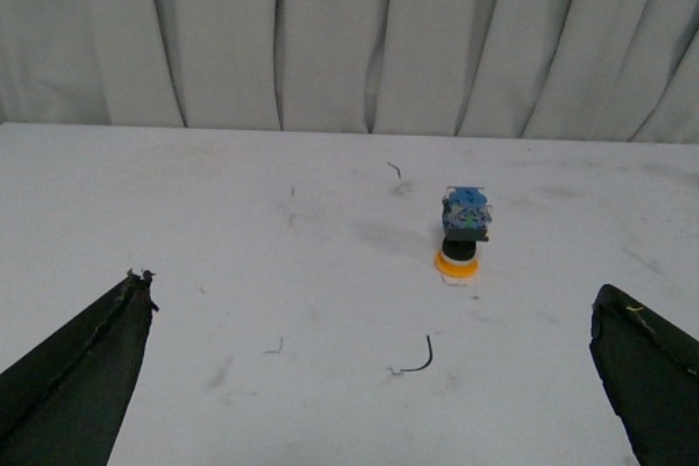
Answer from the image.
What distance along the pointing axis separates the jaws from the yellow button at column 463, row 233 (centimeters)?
28.7 cm

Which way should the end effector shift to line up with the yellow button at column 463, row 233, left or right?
right

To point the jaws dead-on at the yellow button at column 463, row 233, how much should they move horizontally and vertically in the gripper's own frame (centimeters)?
right: 11.5 cm; down: 20.6 cm

